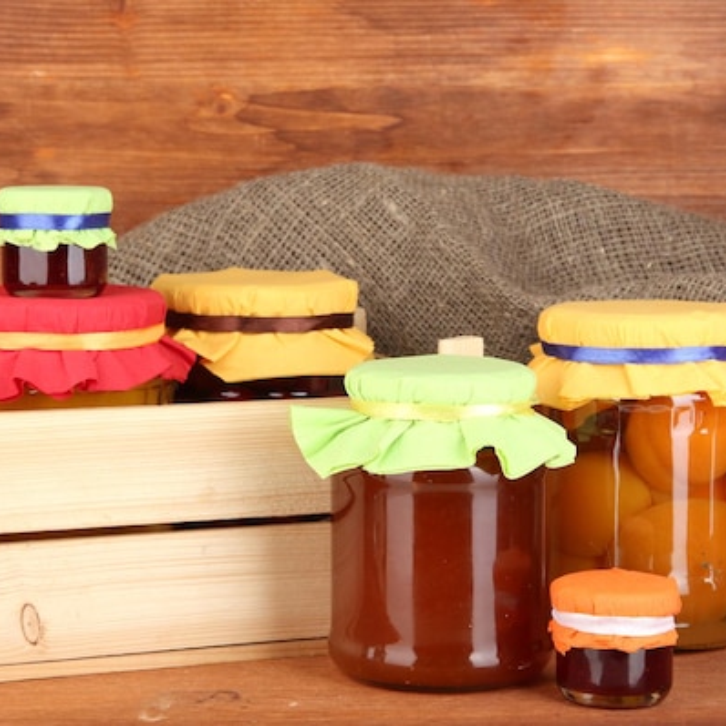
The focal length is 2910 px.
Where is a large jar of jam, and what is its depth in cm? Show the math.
Position in the image: (661, 451)
Edge pixels: (624, 301), (708, 644)
Apparent size = √((708 − 624)² + (644 − 301)²) = 353 px
Actual size ≈ 14.7 cm
Distance = focal length × actual size / apparent size = 2910 × 14.7 / 353 = 121.2 cm
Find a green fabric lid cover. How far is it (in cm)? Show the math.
Position in the image: (433, 420)
Edge pixels: (294, 424), (560, 427)
Apparent size = √((560 − 294)² + (427 − 424)²) = 266 px
Actual size ≈ 10.3 cm
Distance = focal length × actual size / apparent size = 2910 × 10.3 / 266 = 112.7 cm
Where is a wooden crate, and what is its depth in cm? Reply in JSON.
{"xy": [55, 531], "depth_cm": 122.2}
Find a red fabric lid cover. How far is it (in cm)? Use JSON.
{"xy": [59, 363], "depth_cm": 118.3}
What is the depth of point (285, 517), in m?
1.241
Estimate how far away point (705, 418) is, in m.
1.204
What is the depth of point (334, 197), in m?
1.421
